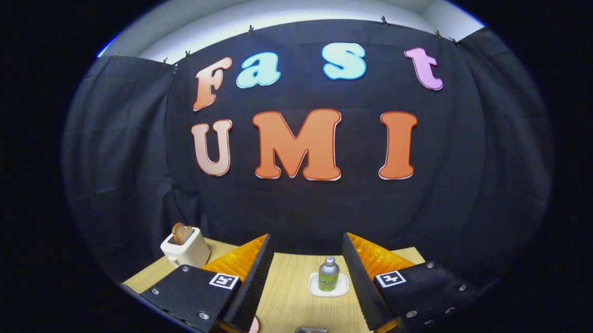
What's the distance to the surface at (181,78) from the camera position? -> Approximately 75cm.
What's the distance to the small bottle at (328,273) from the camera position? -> Approximately 36cm.
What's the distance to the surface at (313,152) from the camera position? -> Approximately 61cm.
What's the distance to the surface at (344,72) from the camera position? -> Approximately 52cm.
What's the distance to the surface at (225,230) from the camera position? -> Approximately 86cm.
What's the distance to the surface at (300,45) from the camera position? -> Approximately 54cm.
